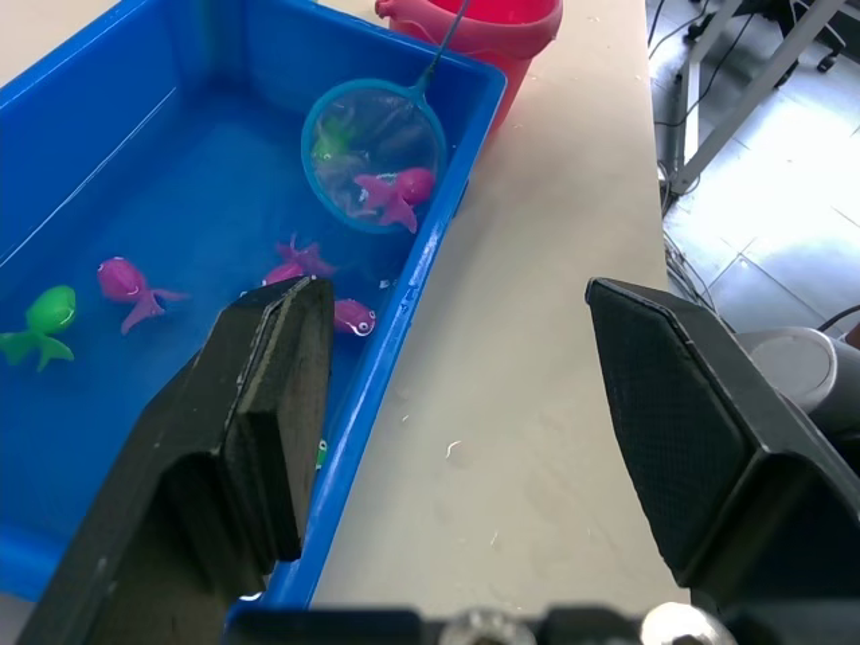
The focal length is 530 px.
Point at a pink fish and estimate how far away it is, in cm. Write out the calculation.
Position in the image: (121, 281)
Edge pixels: (124, 258), (155, 315)
Apparent size = √((155 - 124)² + (315 - 258)²) = 65 px
True size ≈ 3.0 cm
Distance = focal length × true size / apparent size = 530 × 3.0 / 65 = 24.5 cm
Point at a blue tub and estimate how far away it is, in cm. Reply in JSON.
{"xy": [151, 135], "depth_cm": 28.1}
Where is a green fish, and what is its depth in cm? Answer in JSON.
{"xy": [51, 312], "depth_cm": 21.9}
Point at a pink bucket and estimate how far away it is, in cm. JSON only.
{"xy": [500, 32], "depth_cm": 28.8}
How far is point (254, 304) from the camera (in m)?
0.07
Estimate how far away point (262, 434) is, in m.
0.06
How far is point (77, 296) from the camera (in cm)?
24.0
